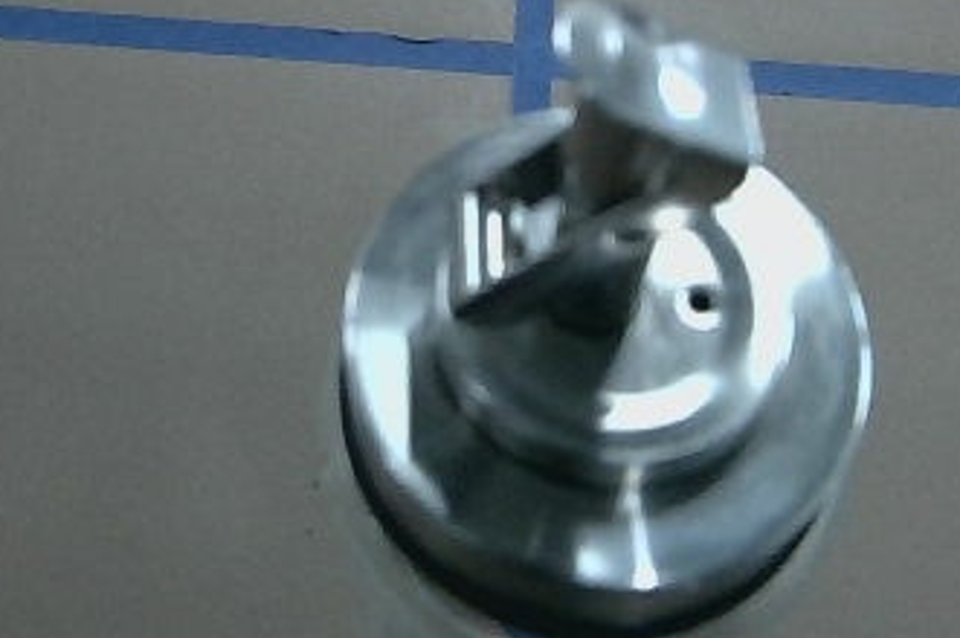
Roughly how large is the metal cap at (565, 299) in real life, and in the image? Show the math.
Actual size ≈ 5.2 cm
Endpoints: (424, 172), (814, 524)
Size in pixels = √((814 − 424)² + (524 − 172)²) = 525 px
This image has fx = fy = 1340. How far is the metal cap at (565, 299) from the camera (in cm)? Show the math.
Depth = focal length × actual size ÷ size in pixels = 1340 × 5.2 ÷ 525 = 13.3 cm
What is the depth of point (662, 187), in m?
0.108
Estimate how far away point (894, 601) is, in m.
0.280
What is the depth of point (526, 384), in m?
0.124
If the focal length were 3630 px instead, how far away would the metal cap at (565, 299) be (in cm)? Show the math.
Depth = focal length × actual size ÷ size in pixels = 3630 × 5.2 ÷ 525 = 36.0 cm
